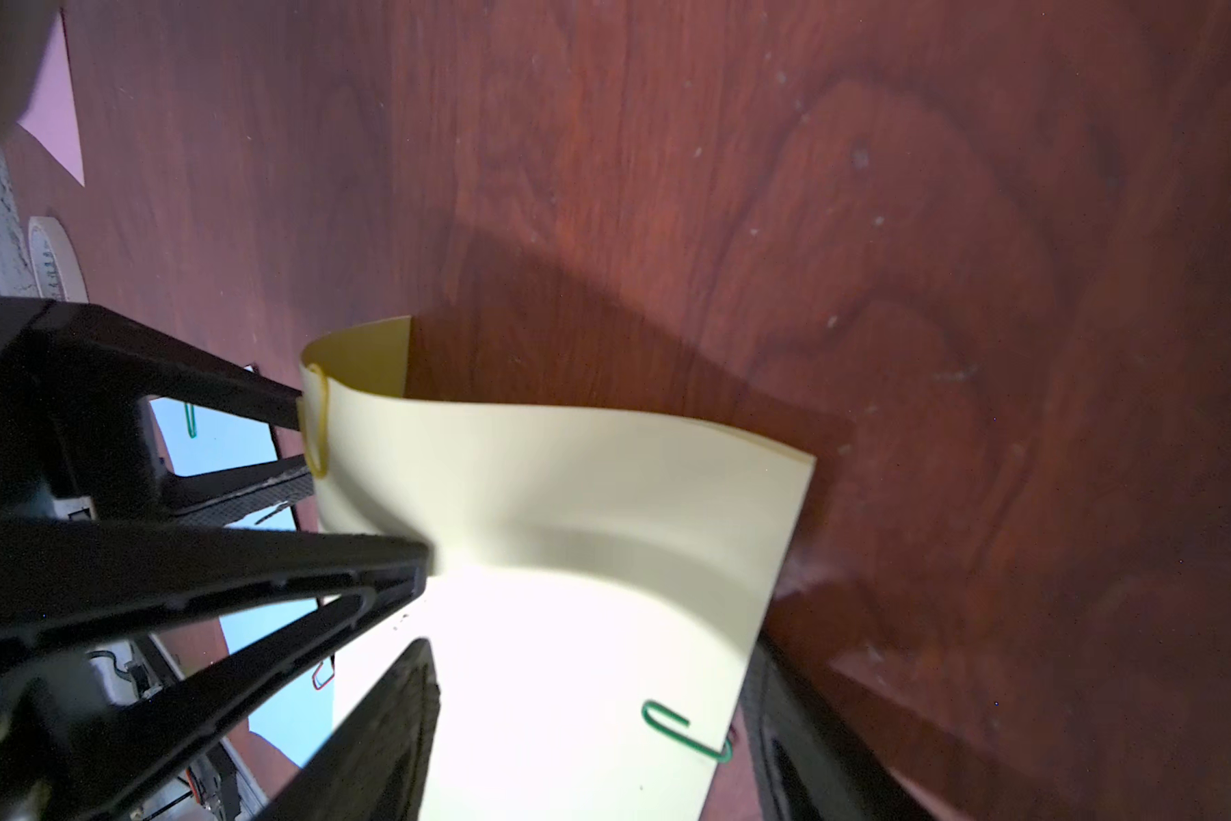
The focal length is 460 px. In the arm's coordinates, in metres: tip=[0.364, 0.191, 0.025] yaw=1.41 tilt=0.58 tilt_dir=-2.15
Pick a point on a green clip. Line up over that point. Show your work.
Green clip: at (684, 733)
Where the gripper would land: (624, 627)
Gap right in the picture ≈ 0.015 m
Gap up in the picture ≈ -0.022 m
Picture right, in the arm's axes = (cos(yaw), sin(yaw)) = (cos(1.41), sin(1.41)) = (0.160, 0.987)
Picture up, in the arm's axes = (-sin(yaw), cos(yaw)) = (-0.987, 0.160)
Move = gap right × picture right + gap up × picture up = 0.015 × (0.160, 0.987) + (-0.022) × (-0.987, 0.160) = (0.024, 0.011) m
Target = tip + move = (0.364, 0.191) + (0.024, 0.011) = (0.388, 0.202) m
Length of the move = √(0.024² + 0.011²) = 0.026 m
Lined up to begin with (within 0.02 m)? 0.026 ≥ 0.02, so no
